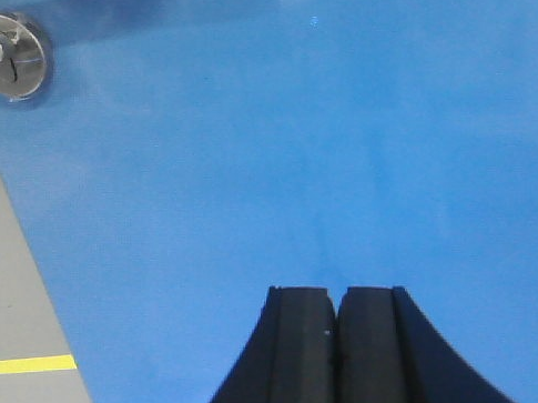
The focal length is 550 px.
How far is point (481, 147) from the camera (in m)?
0.367
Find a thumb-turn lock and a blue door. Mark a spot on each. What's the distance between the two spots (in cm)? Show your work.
Thumb-turn lock: pixel (13, 57), depth ≈ 35.5 cm
Blue door: pixel (403, 133), depth ≈ 36.4 cm
Gap across the image ≈ 25.5 cm
Depth gap = 36.4 - 35.5 = 0.9 cm
Total distance = √(gap across the image² + depth gap²) = √(25.5² + 0.9²) = 25.5 cm
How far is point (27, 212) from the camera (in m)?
0.416
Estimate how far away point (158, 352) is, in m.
0.471
